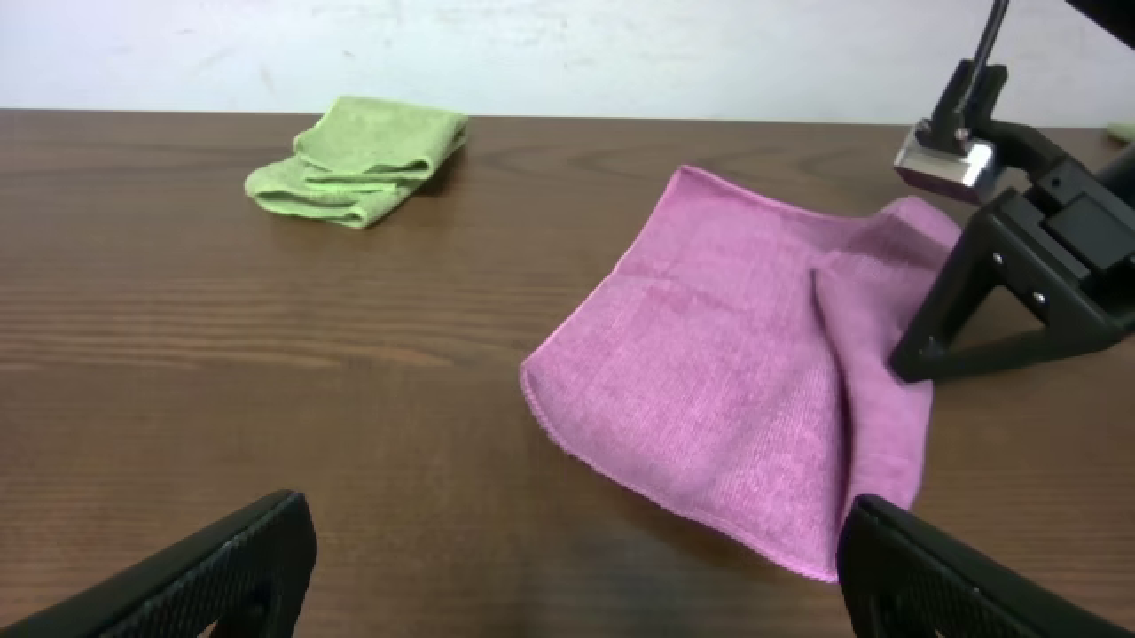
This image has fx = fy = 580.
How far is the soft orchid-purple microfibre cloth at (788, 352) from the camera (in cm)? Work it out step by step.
Physical size ≈ 20.3 cm
Opposite edges: (617, 266), (926, 421)
Size in pixels = sqrt((926 - 617)^2 + (421 - 266)^2) = 346 px
Distance from the camera = focal length * physical size / size in pixels = 580 * 20.3 / 346 = 34.0 cm
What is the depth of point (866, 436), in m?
0.283
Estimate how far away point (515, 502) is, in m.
0.262
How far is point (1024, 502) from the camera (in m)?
0.274
